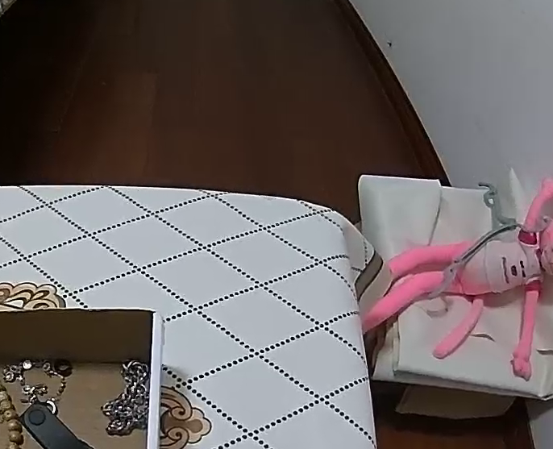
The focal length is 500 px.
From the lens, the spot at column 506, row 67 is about 37.9 inches away.
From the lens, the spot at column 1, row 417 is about 12.1 inches away.
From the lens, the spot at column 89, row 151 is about 47.2 inches away.
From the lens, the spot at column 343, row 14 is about 83.4 inches away.
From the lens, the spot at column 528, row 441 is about 30.7 inches away.
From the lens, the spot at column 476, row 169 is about 43.0 inches away.
